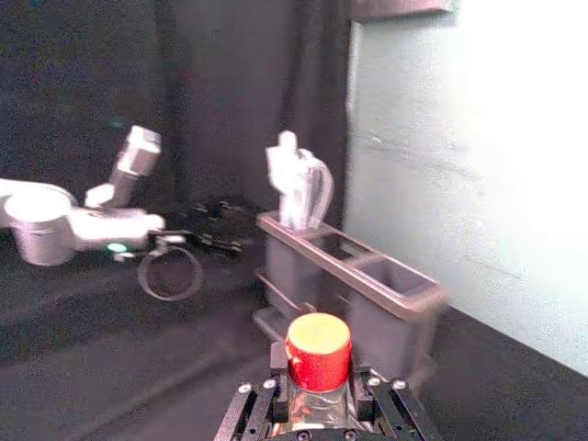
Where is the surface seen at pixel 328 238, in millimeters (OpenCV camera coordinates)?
(40, 19, 410)

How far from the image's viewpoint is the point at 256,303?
0.547 metres

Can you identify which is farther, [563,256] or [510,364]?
[563,256]

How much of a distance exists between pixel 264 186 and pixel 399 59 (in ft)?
1.587

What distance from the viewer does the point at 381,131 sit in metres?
0.964

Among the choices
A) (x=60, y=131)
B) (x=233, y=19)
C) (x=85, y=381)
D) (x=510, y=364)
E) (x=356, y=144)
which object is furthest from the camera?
(x=356, y=144)

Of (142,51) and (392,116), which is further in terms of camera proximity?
(392,116)

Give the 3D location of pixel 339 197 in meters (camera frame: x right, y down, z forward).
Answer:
(0.138, -0.073, 1.084)

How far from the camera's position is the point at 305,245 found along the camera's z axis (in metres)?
0.377

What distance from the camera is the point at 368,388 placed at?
129mm

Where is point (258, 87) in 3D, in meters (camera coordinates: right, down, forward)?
(-0.089, -0.345, 0.930)

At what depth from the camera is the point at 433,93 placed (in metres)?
0.832

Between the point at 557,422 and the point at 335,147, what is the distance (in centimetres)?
79.1

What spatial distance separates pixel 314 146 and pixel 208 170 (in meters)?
0.310

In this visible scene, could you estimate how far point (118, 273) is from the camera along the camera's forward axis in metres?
0.593

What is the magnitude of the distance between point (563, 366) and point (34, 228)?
2.209 feet

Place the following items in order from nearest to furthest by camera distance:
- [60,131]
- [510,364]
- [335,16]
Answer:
[510,364] → [60,131] → [335,16]

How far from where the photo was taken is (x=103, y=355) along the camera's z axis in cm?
43.1

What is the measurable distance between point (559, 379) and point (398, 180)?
1.977ft

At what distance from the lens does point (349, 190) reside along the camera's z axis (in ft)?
3.613

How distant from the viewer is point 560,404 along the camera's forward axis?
1.327 feet

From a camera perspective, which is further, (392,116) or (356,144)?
(356,144)

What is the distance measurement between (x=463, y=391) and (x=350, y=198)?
2.410ft
